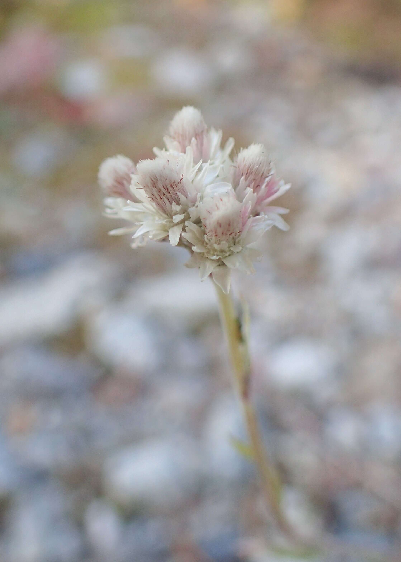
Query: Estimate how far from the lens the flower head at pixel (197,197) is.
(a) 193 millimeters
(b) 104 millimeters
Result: (b) 104 millimeters
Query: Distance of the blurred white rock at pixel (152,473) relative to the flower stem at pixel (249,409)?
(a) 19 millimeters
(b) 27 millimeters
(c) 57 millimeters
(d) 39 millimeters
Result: (d) 39 millimeters
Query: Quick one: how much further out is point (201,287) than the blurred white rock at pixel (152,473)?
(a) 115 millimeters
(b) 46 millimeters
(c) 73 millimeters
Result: (b) 46 millimeters
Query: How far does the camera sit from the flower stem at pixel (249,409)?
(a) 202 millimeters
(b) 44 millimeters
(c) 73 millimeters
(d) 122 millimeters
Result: (d) 122 millimeters
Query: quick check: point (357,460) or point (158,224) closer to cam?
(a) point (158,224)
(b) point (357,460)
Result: (a) point (158,224)
